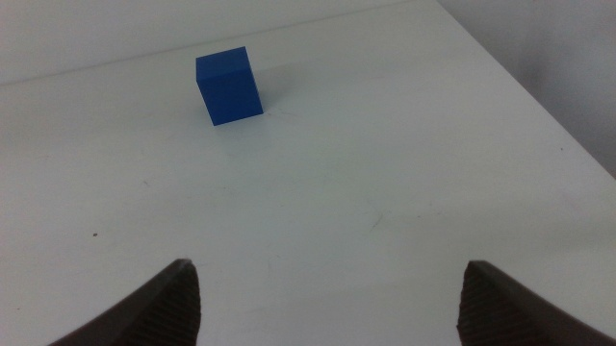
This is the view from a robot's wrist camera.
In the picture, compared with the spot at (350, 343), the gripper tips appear higher.
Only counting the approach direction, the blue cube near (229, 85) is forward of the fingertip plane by 31 centimeters.
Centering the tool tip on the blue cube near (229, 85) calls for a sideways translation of 8 centimeters left.
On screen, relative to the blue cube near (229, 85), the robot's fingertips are lower.
